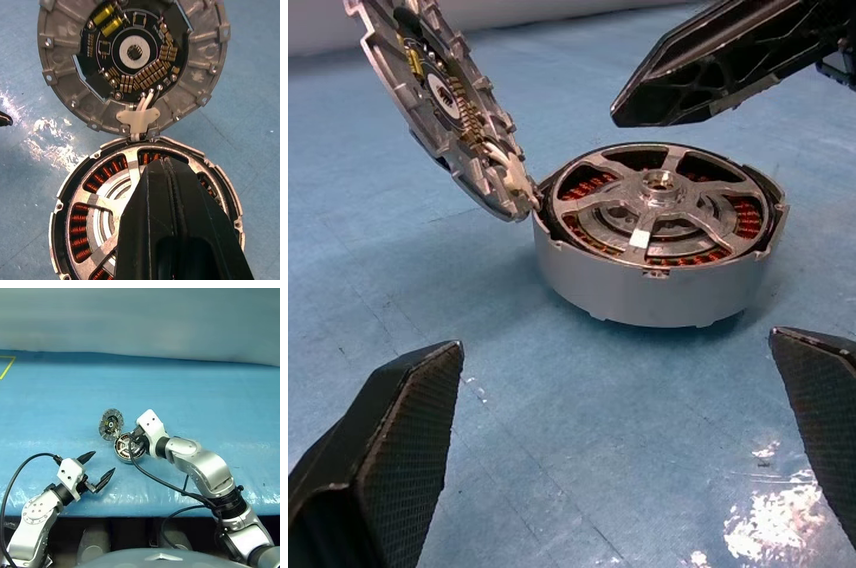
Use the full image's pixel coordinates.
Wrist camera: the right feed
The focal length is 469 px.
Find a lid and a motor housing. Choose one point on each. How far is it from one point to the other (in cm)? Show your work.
Lid: pixel (443, 100), depth ~ 14.5 cm
Motor housing: pixel (655, 290), depth ~ 14.6 cm
Difference in the image plane ~ 8.9 cm
Depth difference = 14.6 - 14.5 = 0.1 cm
Straight-line distance = sqrt(difference in the image plane**2 + depth difference**2) = sqrt(8.9**2 + 0.1**2) = 8.9 cm
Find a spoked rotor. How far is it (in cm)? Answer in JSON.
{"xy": [661, 213], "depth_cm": 16.4}
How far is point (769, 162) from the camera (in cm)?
26.7
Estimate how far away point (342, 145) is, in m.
0.289
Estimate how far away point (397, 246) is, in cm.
20.7
